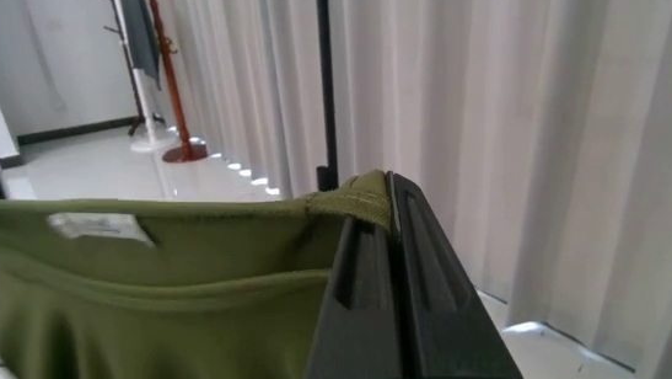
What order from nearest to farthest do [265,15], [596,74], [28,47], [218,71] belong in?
[596,74], [265,15], [218,71], [28,47]

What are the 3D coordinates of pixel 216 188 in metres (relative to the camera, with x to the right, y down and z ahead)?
(-0.774, -0.003, 2.621)

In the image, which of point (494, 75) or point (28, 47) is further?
point (28, 47)

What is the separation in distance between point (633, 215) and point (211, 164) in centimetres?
267.7

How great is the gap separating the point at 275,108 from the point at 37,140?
3125 mm

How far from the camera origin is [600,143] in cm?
103.0

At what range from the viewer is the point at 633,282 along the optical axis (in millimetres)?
1064

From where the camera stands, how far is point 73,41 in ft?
12.379

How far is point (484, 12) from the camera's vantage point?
3.870ft

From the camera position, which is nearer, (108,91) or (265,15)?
(265,15)

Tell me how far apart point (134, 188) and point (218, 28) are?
121.0 cm

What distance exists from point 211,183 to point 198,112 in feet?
2.505

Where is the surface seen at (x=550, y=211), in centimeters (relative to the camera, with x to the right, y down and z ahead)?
(64.8, 6.5, 117.7)

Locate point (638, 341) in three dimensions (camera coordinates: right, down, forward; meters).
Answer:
(0.872, 0.438, 1.100)

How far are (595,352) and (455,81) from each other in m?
0.978

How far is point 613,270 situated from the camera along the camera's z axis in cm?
109.7

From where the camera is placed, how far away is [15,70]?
12.029 feet

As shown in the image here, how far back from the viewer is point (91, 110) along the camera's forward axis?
159.19 inches

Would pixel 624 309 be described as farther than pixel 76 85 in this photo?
No

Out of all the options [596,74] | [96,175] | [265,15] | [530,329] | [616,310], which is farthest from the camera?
[96,175]

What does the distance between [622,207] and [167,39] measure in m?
3.091

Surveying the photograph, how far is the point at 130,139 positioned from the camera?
3.819m

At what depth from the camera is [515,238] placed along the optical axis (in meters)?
1.318
